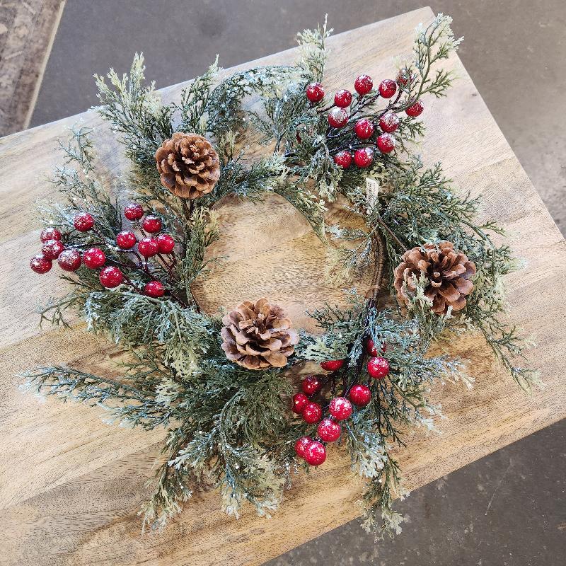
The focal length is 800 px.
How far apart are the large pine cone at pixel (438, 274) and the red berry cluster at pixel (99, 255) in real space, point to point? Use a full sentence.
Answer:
Going straight from the large pine cone at pixel (438, 274) to the red berry cluster at pixel (99, 255) covers 26.0 cm.
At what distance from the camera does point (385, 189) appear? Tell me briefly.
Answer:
The range from the camera to point (385, 189) is 67.9 cm.
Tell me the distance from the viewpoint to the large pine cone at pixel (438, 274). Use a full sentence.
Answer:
The distance from the camera to the large pine cone at pixel (438, 274) is 59.9 cm.
